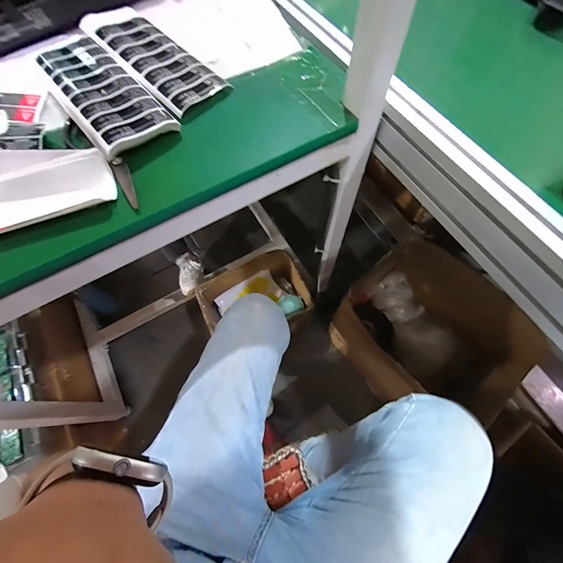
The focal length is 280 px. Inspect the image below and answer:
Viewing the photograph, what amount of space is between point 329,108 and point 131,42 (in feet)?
0.950

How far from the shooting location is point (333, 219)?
1.879 feet

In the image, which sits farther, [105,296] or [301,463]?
[105,296]

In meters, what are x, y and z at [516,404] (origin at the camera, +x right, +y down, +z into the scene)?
(0.679, 0.354, 0.818)

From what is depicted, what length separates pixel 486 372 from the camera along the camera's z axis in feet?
2.560

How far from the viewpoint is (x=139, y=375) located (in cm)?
102.1

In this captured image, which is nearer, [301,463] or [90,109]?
[90,109]

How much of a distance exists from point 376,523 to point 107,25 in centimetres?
74.9

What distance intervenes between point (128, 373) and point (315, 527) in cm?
87.9

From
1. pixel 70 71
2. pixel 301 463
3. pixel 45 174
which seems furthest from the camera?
pixel 301 463

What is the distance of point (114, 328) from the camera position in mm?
998

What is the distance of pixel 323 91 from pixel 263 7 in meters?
0.222

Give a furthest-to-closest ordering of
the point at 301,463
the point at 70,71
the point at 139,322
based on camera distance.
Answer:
the point at 139,322 → the point at 301,463 → the point at 70,71

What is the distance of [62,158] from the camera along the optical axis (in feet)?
1.036

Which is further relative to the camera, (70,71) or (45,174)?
(70,71)

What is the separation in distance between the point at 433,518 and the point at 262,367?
0.285 metres

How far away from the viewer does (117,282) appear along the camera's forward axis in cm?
110.2

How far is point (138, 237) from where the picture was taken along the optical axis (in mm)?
334

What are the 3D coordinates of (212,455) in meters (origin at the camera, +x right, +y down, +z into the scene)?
(-0.096, 0.242, 0.394)

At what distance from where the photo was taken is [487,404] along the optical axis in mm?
658

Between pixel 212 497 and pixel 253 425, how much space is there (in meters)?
0.099

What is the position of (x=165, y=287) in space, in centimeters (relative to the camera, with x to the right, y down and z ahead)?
(-51.7, 2.5, 126.5)

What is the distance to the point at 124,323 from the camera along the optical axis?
3.307 feet
